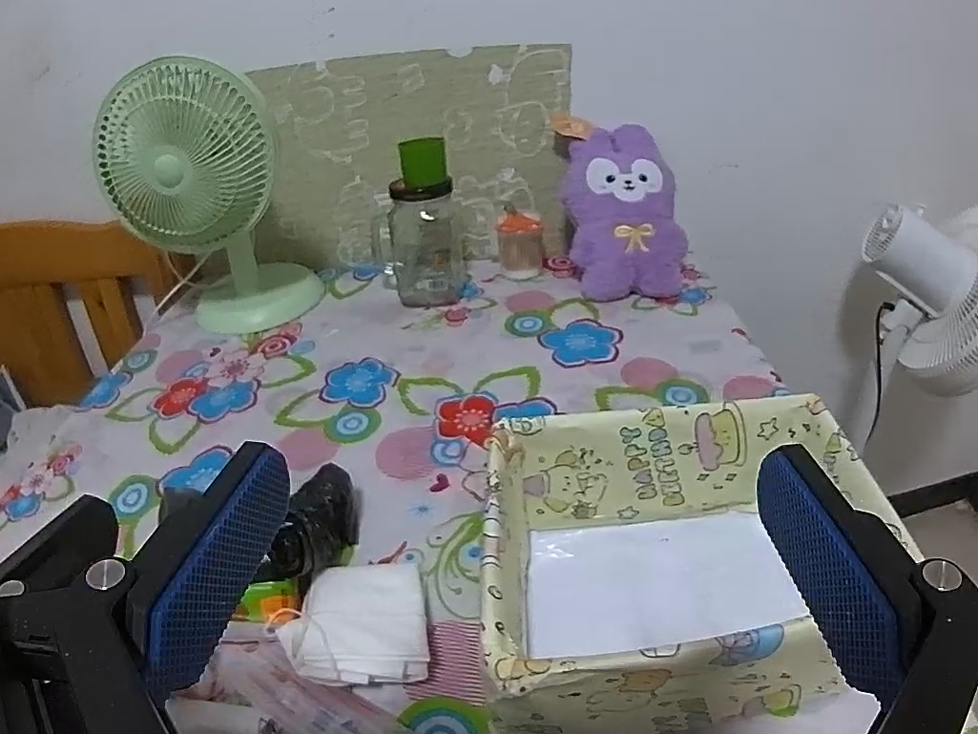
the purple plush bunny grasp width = 11.8 cm.
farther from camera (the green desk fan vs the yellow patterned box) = The green desk fan.
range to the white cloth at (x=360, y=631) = 25.5 cm.
